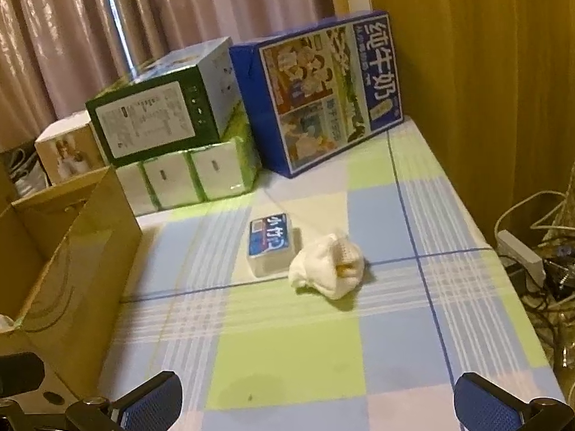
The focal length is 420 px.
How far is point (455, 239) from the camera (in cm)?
48.4
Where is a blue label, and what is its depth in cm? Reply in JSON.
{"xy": [374, 32], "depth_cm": 63.3}
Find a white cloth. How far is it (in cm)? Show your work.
Location: (330, 265)
Edges: (310, 286), (353, 243)
Apparent size = sqrt((353 - 310)^2 + (286 - 243)^2) = 61 px
Real size ≈ 6.4 cm
Distance from the camera = focal length * real size / apparent size = 420 * 6.4 / 61 = 44.1 cm
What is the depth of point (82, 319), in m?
0.400
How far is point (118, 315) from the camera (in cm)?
49.0
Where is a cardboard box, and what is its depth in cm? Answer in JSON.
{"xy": [320, 88], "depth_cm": 62.4}
